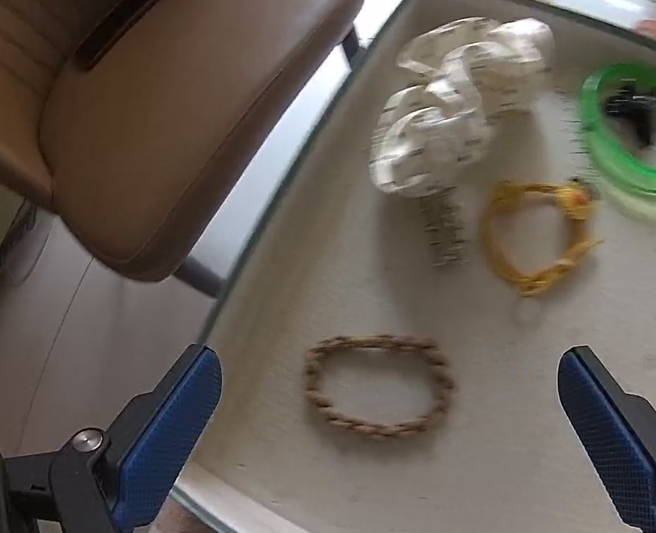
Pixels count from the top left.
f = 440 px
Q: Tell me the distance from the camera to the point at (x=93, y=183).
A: about 0.435m
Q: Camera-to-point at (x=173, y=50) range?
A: about 0.471m
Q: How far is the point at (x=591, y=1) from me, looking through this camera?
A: about 0.215m
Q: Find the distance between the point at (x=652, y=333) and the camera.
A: about 0.151m
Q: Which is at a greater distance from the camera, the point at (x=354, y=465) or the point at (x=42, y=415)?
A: the point at (x=42, y=415)
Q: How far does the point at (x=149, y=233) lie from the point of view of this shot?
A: about 0.397m
